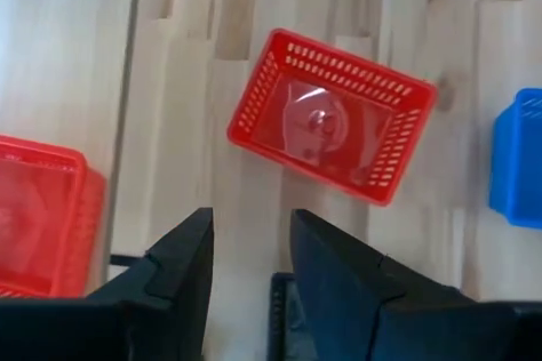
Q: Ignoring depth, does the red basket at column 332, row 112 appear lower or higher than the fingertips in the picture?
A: higher
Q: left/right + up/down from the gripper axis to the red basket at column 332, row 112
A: 10.0 cm right, 2.7 cm down
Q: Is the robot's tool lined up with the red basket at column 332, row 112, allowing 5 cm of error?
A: no
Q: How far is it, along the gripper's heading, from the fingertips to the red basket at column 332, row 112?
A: roughly 28.2 cm
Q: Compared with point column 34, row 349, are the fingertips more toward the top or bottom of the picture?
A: top
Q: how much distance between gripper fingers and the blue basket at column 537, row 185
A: roughly 37.3 cm
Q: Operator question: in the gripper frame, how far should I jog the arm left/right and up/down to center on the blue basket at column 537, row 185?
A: 28.7 cm right, 8.4 cm down
